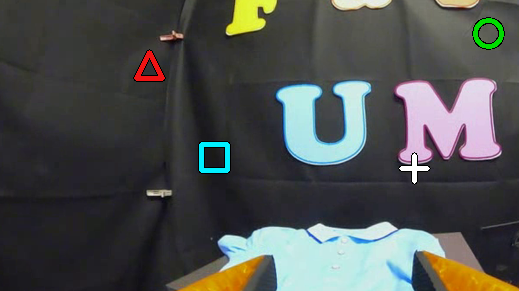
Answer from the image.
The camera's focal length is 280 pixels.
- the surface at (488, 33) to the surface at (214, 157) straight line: 119.5cm
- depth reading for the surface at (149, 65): 109.1cm
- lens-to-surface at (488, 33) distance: 69.7cm
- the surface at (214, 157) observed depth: 114.0cm
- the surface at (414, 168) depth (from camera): 81.9cm
